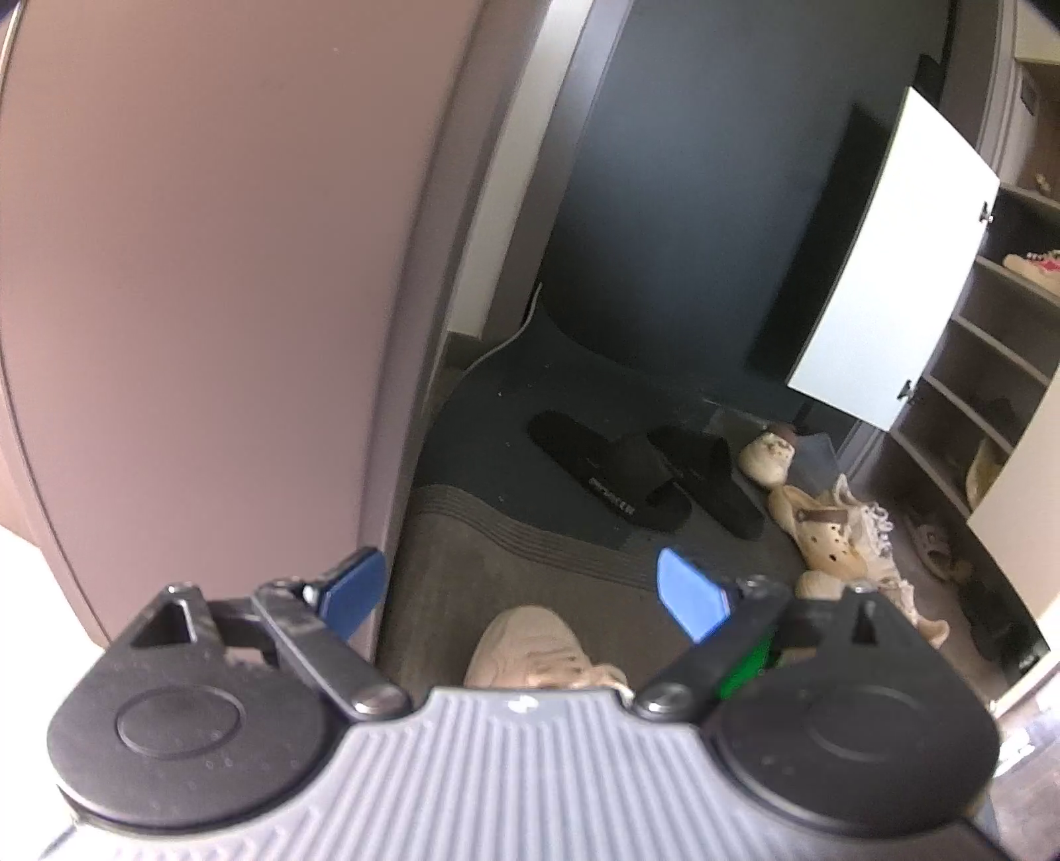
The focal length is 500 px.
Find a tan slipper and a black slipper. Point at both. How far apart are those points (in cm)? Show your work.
Tan slipper: at (819, 527), depth ≈ 71.5 cm
Black slipper: at (627, 473), depth ≈ 70.6 cm
Difference across the image ≈ 35.6 cm
Depth difference = 71.5 - 70.6 = 0.9 cm
Straight-line distance = √(difference across the image² + depth difference²) = √(35.6² + 0.9²) = 35.6 cm
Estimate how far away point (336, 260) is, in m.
0.142
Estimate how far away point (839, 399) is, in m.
0.986
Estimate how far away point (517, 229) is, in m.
0.813
